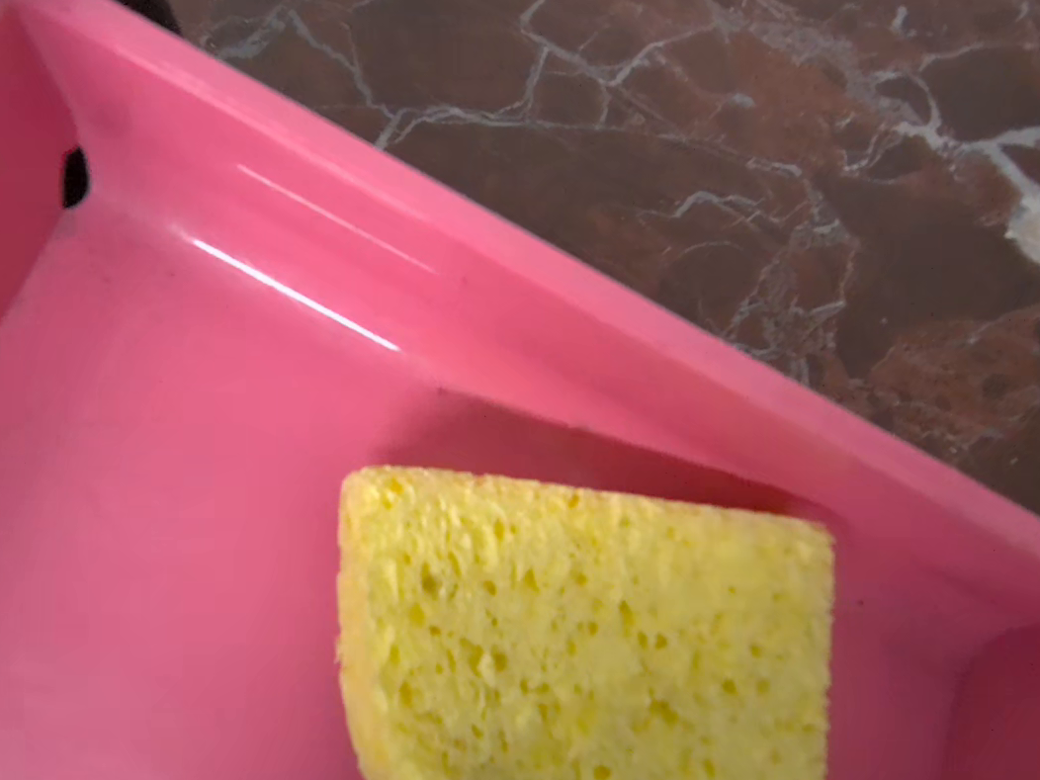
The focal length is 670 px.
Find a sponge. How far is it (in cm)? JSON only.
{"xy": [597, 674], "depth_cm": 9.9}
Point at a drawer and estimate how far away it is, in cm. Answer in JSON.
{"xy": [134, 470], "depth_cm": 11.8}
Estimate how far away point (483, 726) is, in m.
0.09
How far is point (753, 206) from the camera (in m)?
0.24
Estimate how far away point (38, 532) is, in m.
0.11
